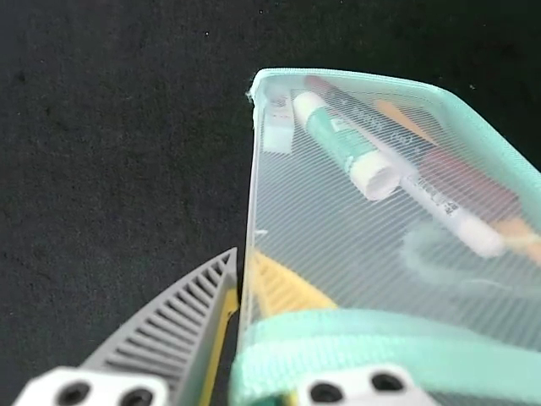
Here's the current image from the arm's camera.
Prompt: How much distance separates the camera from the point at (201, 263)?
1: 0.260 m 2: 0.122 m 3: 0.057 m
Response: 1

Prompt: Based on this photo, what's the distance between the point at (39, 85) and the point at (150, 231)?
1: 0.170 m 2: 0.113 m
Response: 2

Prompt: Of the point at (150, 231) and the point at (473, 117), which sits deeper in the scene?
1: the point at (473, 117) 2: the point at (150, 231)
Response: 2

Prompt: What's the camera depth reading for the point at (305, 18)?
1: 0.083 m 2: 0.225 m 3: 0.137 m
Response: 2

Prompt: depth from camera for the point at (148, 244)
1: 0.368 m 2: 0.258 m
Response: 2

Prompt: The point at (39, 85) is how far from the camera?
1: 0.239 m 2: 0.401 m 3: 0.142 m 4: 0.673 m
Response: 1

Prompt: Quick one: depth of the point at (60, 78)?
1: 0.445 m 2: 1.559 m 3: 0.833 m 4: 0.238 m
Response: 4

